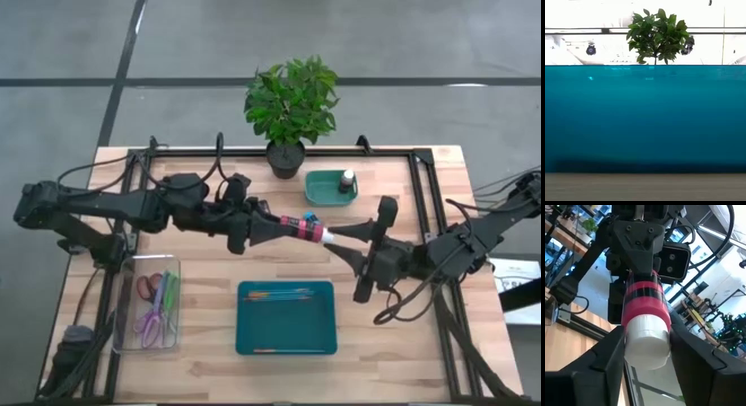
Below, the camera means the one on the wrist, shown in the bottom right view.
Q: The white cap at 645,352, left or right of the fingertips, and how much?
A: Left by 0.4 centimetres
